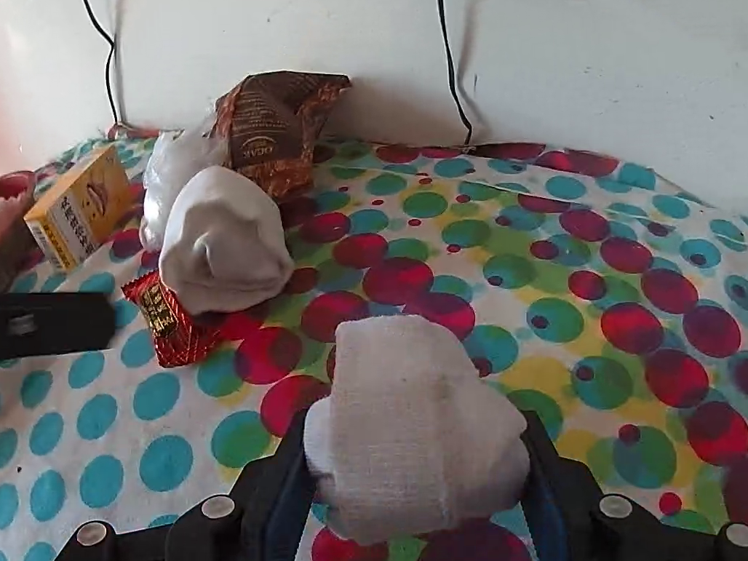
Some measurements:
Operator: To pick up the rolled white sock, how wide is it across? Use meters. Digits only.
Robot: 0.048
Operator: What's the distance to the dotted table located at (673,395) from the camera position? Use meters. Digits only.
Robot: 0.148
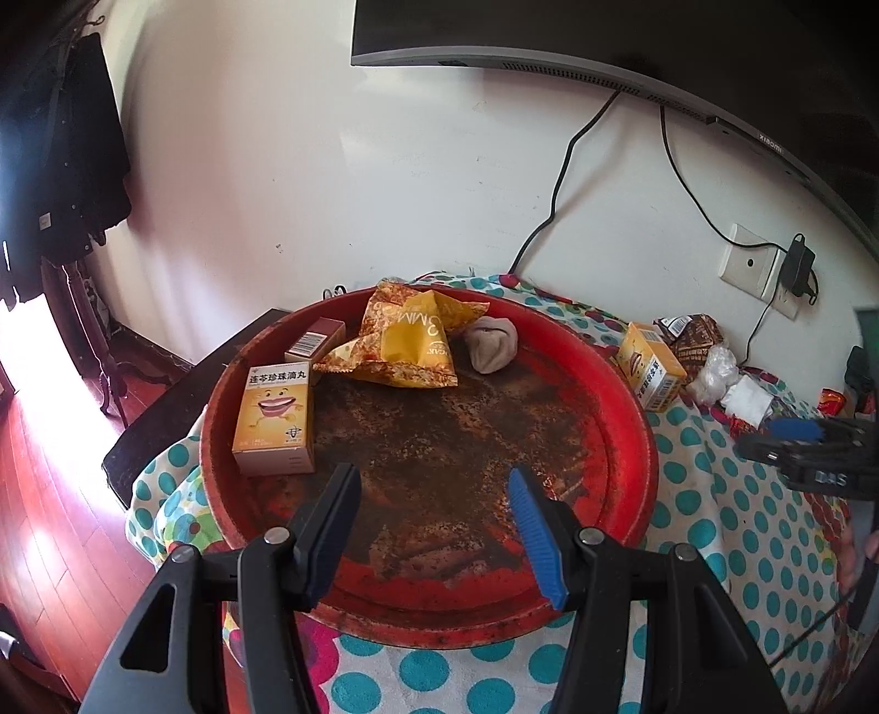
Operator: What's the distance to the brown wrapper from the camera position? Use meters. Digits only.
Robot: 0.330
